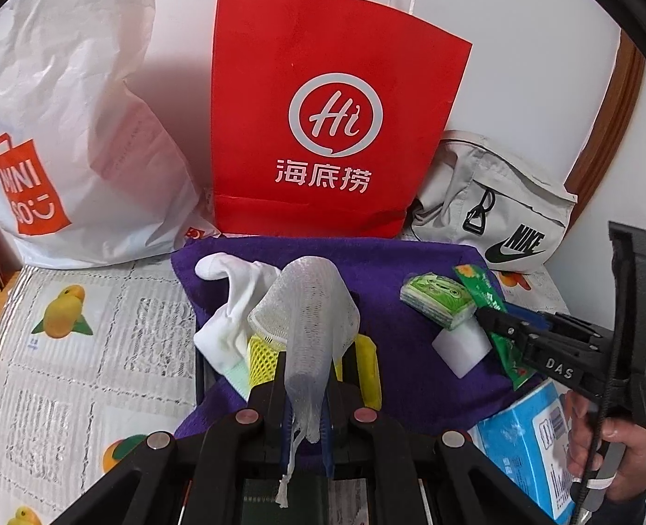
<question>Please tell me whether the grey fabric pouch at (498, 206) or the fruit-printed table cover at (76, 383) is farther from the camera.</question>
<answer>grey fabric pouch</answer>
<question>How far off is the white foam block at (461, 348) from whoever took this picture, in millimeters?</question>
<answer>244</answer>
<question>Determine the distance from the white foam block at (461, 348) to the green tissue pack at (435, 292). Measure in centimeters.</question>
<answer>6.3</answer>
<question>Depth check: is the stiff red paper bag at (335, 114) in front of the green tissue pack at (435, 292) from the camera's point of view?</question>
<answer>Yep.</answer>
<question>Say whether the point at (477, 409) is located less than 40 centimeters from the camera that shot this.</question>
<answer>Yep.</answer>
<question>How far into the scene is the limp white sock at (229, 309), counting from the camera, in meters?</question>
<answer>0.191</answer>
